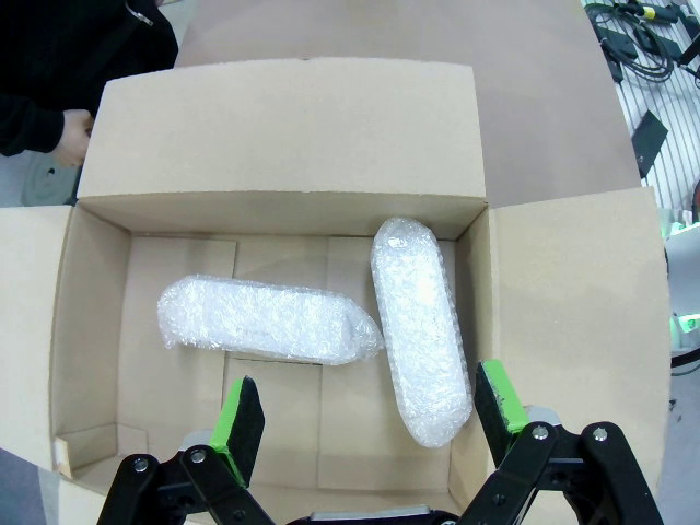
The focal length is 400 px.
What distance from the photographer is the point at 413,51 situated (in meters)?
0.426

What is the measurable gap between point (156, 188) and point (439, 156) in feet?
0.720

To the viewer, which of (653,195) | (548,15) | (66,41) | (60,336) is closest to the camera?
(653,195)

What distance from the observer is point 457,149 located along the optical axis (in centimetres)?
28.3

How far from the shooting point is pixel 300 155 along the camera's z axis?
11.20 inches

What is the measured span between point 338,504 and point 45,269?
330 mm

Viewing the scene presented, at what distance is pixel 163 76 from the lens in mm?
300

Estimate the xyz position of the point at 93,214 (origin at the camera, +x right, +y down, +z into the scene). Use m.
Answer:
(-0.239, -0.049, 0.317)

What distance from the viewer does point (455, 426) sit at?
276 mm

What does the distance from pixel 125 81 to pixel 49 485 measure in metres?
1.813

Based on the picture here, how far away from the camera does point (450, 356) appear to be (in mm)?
281

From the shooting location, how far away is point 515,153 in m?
0.398

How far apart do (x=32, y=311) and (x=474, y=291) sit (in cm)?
38.4

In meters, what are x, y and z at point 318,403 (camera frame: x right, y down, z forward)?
(-0.027, 0.125, 0.349)

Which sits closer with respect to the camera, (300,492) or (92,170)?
(92,170)

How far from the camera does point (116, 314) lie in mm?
360

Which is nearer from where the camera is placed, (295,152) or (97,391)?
(295,152)
